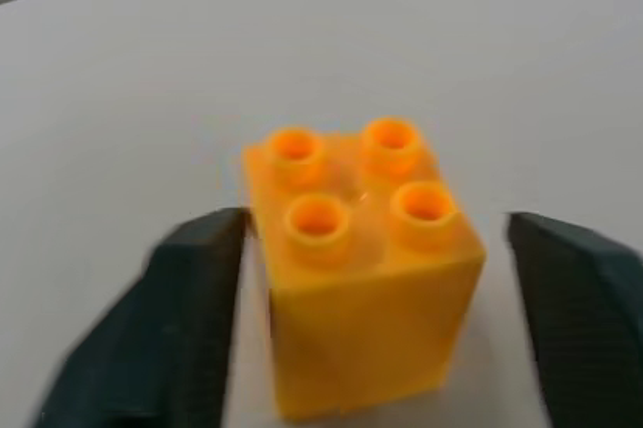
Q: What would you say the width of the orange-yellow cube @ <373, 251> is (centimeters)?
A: About 3 cm, judging by the image.
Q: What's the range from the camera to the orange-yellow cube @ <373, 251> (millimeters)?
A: Around 86 mm.
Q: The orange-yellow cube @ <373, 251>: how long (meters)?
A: Roughly 0.05 m at its longest.
